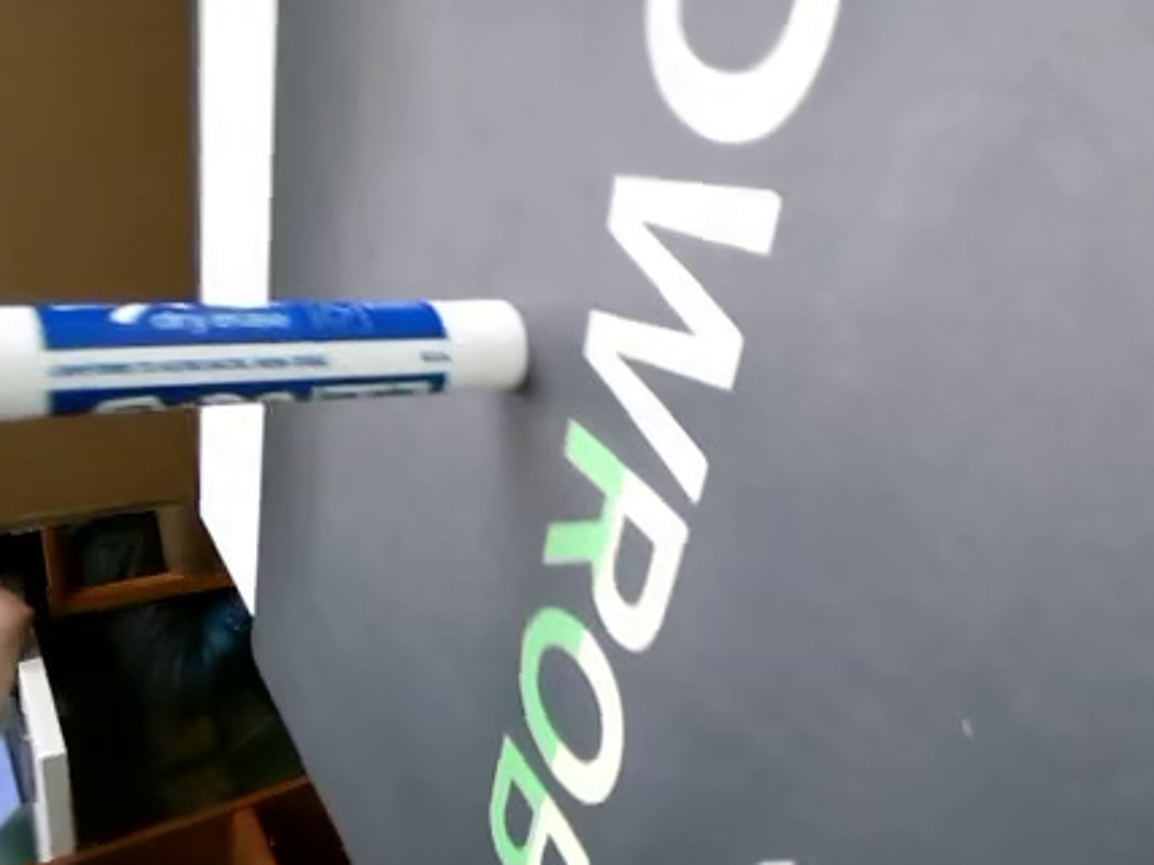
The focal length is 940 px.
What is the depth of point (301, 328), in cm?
16.2
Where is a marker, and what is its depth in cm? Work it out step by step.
Location: (58, 360)
Edge pixels: (179, 303), (183, 403)
Span in the image = √((183 − 179)² + (403 − 303)²) = 100 px
Real span ≈ 1.6 cm
Depth = focal length × real span ÷ span in the image = 940 × 1.6 ÷ 100 = 15.0 cm
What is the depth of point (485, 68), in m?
0.188
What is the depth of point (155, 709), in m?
1.803
